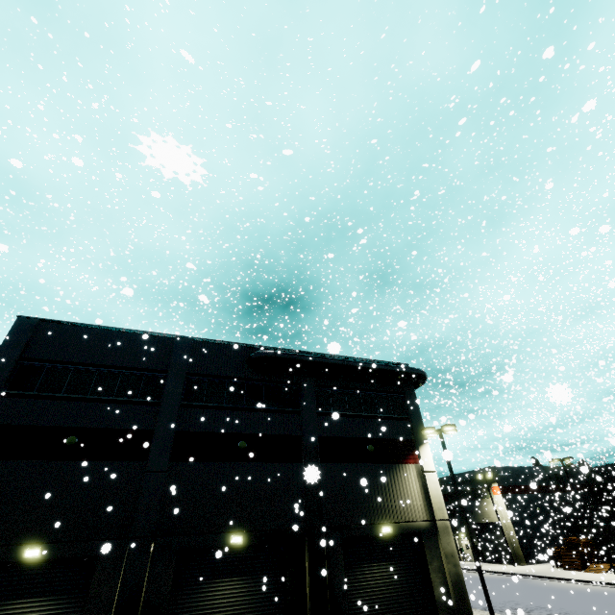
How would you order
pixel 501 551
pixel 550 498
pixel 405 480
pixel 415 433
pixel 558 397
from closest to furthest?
pixel 558 397 → pixel 405 480 → pixel 415 433 → pixel 501 551 → pixel 550 498

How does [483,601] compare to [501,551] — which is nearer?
[483,601]

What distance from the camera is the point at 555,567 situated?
34.6m

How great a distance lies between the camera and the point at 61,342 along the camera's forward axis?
16.8m

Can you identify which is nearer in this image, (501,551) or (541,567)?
(541,567)

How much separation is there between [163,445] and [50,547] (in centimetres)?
515

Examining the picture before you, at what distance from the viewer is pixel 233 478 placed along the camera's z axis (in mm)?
15867

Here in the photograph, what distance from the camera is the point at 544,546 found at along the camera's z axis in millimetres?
39938

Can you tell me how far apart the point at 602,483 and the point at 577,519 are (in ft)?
32.1

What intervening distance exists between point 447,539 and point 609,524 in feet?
116

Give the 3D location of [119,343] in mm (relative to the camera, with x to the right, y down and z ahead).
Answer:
(-10128, 1943, 16578)

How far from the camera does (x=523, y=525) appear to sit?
40625mm

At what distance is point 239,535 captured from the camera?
14523 millimetres

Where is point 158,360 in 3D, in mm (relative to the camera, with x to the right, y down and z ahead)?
(-8717, 3111, 17938)

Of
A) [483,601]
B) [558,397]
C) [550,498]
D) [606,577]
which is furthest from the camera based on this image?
[550,498]

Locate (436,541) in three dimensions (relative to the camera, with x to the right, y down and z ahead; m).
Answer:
(7.35, 13.30, 17.48)

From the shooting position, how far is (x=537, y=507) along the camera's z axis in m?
42.7

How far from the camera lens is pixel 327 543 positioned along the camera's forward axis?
1563 centimetres

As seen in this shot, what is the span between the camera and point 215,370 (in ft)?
61.6

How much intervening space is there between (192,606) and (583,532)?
49.1 meters

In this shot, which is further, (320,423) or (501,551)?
(501,551)

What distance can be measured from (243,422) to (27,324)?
1276 cm

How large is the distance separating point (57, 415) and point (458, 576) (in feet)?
73.5
